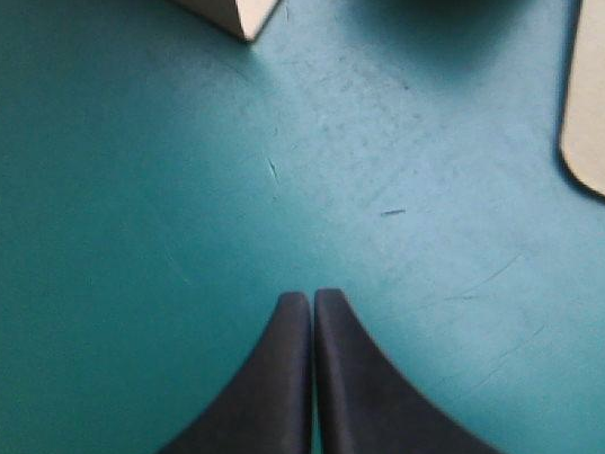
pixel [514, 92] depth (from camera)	8.2 in.
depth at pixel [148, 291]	8.5 in.
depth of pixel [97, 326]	8.5 in.
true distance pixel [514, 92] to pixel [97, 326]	7.1 in.
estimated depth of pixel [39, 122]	9.1 in.
